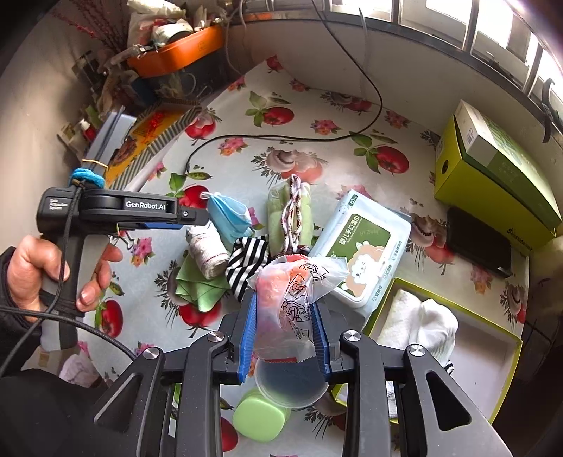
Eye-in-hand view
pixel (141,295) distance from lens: 28.1 centimeters.
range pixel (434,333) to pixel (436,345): 1.5 centimeters.
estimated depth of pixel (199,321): 25.6 centimeters.
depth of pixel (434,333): 17.1 centimeters.
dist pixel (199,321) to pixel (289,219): 17.6 centimeters.
